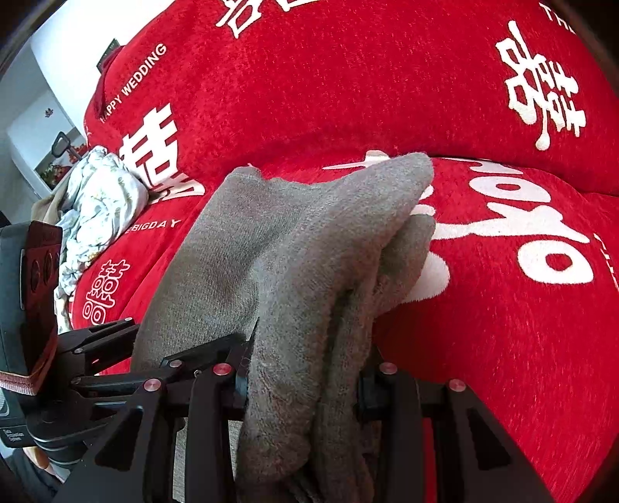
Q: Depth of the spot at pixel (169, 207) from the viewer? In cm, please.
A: about 55.3 cm
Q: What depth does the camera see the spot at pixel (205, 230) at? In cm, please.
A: about 16.7 cm
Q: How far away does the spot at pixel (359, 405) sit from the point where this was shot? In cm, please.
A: about 7.1 cm
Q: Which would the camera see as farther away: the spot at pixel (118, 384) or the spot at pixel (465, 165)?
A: the spot at pixel (465, 165)
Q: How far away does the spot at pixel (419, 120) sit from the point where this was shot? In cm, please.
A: about 25.2 cm
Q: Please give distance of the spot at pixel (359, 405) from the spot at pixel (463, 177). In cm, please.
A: about 32.4 cm
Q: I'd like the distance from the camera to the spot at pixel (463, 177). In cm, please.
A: about 25.8 cm
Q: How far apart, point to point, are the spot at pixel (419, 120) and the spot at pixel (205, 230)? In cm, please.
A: about 30.1 cm
